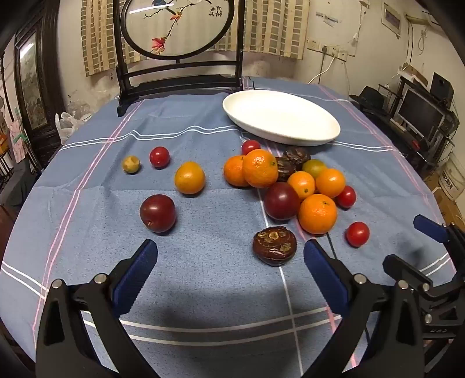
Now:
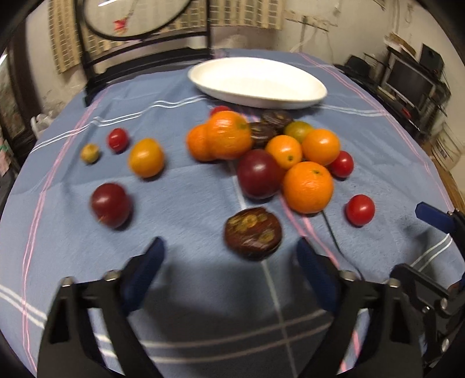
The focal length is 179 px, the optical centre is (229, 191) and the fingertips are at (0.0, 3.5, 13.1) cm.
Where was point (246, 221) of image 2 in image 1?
[270, 235]
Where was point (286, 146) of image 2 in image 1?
[303, 181]
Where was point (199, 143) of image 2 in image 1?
[236, 172]
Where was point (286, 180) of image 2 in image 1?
[301, 207]
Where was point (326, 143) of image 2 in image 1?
[335, 180]
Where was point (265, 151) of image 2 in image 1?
[287, 184]
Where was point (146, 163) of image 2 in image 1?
[190, 183]
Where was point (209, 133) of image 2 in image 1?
[247, 166]
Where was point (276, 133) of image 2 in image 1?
[296, 168]
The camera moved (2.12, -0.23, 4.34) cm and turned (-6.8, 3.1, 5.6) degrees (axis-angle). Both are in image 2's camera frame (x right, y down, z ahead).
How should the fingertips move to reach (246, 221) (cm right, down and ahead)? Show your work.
In image 1: (270, 235)
Lens distortion: too large to triangulate
Depth: about 12.3 cm
Right of the camera = (x - centre x) * depth / focal length = (246 - 229) * 12.3 / 179 = 1.2 cm
Down from the camera = (y - centre y) * depth / focal length = (221 - 191) * 12.3 / 179 = 2.1 cm
Offset = (right, down, depth) - fingertips = (1.2, 2.1, 12.3) - (0.0, 3.5, 13.1) = (1.2, -1.4, -0.8) cm
Between the fingers? maybe
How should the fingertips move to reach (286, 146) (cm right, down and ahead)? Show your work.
In image 1: (303, 181)
Lens distortion: small
Corrected for the turn = (303, 181) rotated by (6.8, -3.1, -5.6) degrees = (291, 153)
Parallax in y = 153 - 146 = 7 px, too small to triangulate
Depth: about 15.3 cm
Right of the camera: about 5.1 cm
Down from the camera: about -4.0 cm
Offset = (right, down, depth) - fingertips = (5.1, -4.0, 15.3) - (0.0, 3.5, 13.1) = (5.1, -7.5, 2.2) cm
Between the fingers? no
